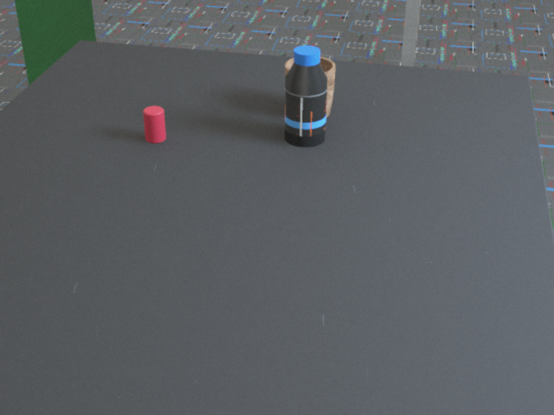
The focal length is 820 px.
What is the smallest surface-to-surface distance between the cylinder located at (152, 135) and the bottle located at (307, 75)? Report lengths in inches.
about 5.6 inches

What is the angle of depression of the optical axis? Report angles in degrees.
about 32 deg

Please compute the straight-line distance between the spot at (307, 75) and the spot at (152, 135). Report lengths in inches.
about 7.8 inches

